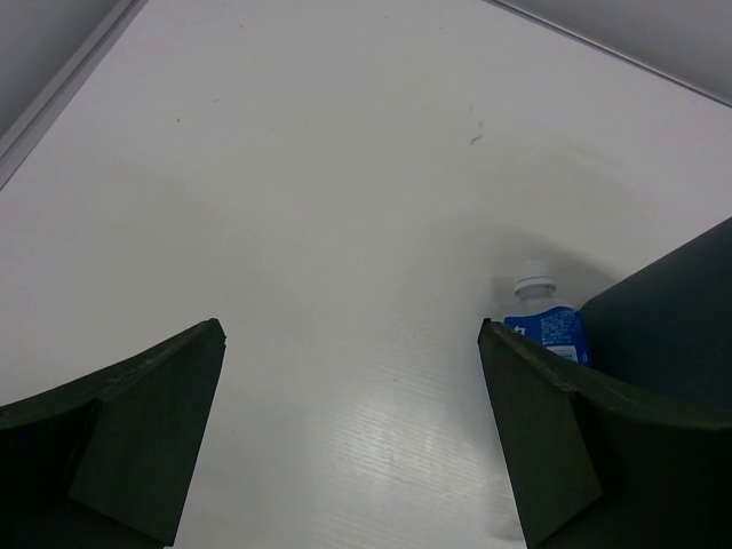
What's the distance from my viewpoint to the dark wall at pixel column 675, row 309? Its depth is about 28 cm.
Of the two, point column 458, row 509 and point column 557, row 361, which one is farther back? Point column 458, row 509 is more distant.
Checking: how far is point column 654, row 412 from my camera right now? It's roughly 7 cm from the lens.
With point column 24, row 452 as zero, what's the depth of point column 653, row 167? That's about 43 cm.
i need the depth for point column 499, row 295 I'd say 39 cm.
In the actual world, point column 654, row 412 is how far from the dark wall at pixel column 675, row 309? They're about 26 cm apart.
